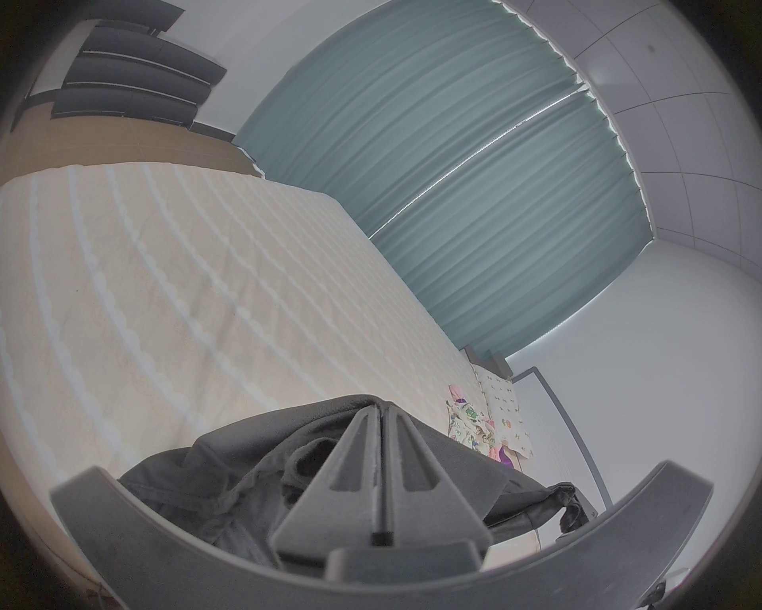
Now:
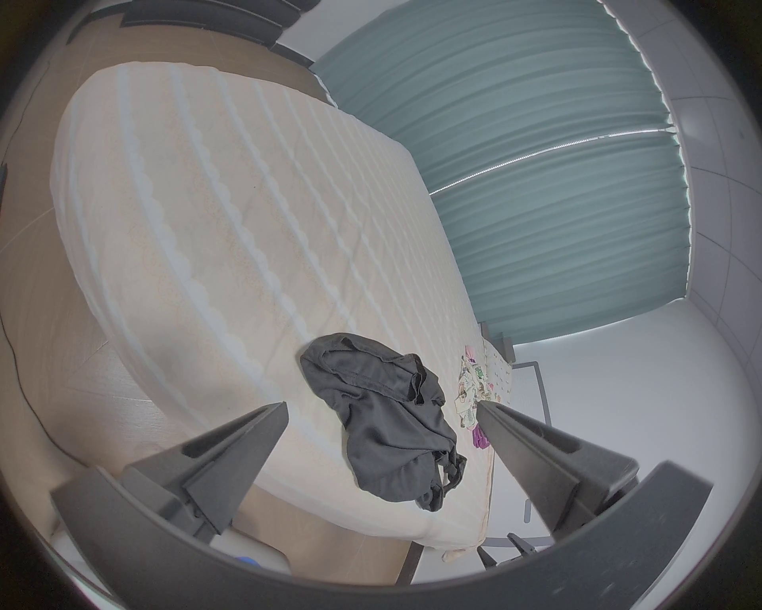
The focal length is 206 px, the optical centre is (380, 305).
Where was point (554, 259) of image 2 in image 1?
[515, 259]
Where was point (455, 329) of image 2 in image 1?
[427, 374]
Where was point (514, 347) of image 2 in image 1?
[507, 359]
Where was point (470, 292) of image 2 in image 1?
[442, 321]
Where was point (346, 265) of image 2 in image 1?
[203, 358]
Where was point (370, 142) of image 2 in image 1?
[271, 196]
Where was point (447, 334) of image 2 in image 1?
[416, 387]
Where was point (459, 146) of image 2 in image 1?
[385, 180]
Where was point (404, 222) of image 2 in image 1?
[322, 273]
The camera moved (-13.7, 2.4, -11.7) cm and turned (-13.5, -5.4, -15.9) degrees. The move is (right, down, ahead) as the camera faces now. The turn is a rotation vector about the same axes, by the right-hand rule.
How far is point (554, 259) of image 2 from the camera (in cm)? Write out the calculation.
Match in image 1: (515, 259)
Lens distortion: too large to triangulate
Estimated depth ~ 138.8 cm
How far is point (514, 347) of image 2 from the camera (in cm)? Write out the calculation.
Match in image 1: (507, 359)
Lens distortion: too large to triangulate
Estimated depth ~ 189.9 cm
